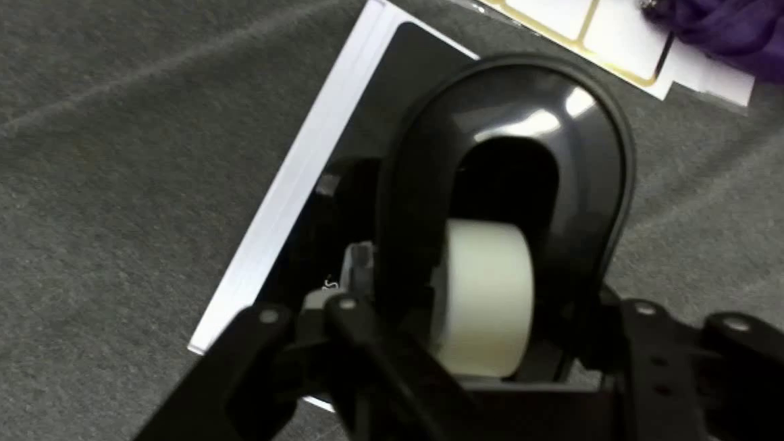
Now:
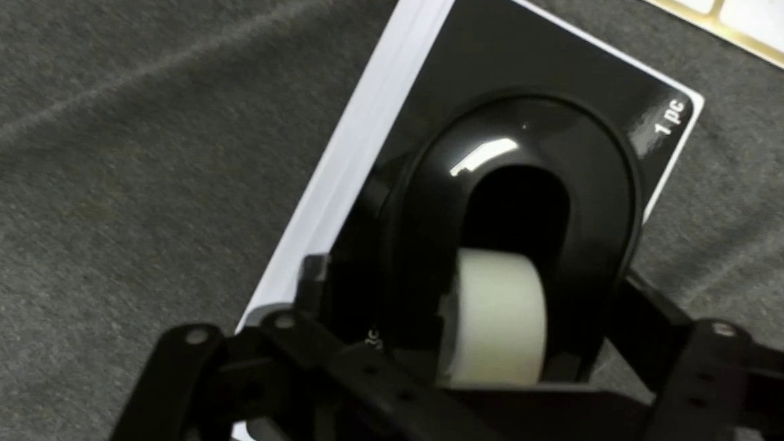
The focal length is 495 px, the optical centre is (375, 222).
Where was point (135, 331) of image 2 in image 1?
[138, 278]
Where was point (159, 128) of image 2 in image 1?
[157, 117]
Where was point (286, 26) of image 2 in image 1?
[260, 39]
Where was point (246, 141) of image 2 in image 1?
[228, 128]
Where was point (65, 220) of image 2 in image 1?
[79, 190]
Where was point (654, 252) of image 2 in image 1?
hidden
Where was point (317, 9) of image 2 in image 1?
[284, 26]
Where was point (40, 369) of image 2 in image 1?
[59, 310]
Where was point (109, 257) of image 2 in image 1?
[116, 220]
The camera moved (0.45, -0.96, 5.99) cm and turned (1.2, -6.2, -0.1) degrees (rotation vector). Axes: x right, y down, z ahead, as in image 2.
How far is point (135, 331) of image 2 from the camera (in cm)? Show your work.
Same point in image 1: (138, 278)
Lens distortion: small
With the camera's turn undone = (138, 278) rotated by (-1.2, 6.2, 0.1) degrees = (200, 285)
Parallax in x = 200 − 135 = 65 px
Pixels from centre = 200 − 375 = -175 px
Depth = (focal length × move right − pixels from centre × move ahead) ÷ parallax = (495 × 0.45 − (-175) × 5.99) ÷ 65 = (222.75 − (-1048.25)) ÷ 65 = 1271 ÷ 65 = 19.6 cm
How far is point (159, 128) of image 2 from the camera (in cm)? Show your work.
Same point in image 1: (157, 117)
Lens distortion: small
With the camera's turn undone = (157, 117) rotated by (-1.2, 6.2, 0.1) degrees = (219, 131)
Parallax in x = 219 − 159 = 60 px
Pixels from centre = 219 − 375 = -156 px
Depth = (focal length × move right − pixels from centre × move ahead) ÷ parallax = (495 × 0.45 − (-156) × 5.99) ÷ 60 = (222.75 − (-934.44)) ÷ 60 = 1157.19 ÷ 60 = 19.3 cm
